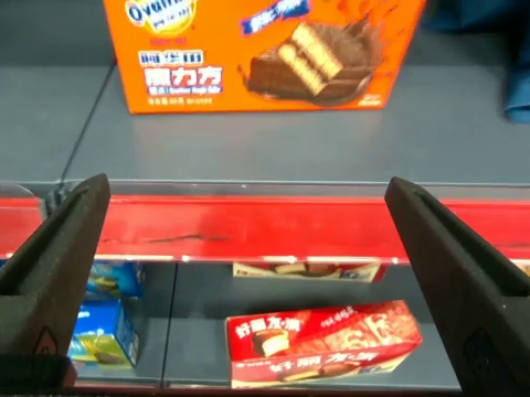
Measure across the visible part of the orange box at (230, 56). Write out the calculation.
True span ≈ 18.8 cm
Opposite edges: (117, 56), (403, 56)
Span in the image = 403 − 117 = 286 px
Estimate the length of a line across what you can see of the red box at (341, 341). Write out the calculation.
True span ≈ 25.0 cm
Opposite edges: (230, 353), (420, 334)
Span in the image = √((420 − 230)² + (353 − 334)²) = 191 px
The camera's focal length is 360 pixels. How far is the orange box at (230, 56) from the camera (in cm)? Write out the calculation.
Distance from the camera = focal length × true span ÷ span in the image = 360 × 18.8 ÷ 286 = 23.7 cm
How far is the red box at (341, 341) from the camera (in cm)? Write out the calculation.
Distance from the camera = focal length × true span ÷ span in the image = 360 × 25.0 ÷ 191 = 47.1 cm
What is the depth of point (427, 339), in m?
0.57
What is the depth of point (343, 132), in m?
0.25
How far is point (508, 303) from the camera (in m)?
0.07
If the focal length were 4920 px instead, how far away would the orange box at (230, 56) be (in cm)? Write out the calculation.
Distance from the camera = focal length × true span ÷ span in the image = 4920 × 18.8 ÷ 286 = 323.4 cm
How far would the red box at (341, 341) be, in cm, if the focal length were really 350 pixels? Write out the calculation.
Distance from the camera = focal length × true span ÷ span in the image = 350 × 25.0 ÷ 191 = 45.8 cm
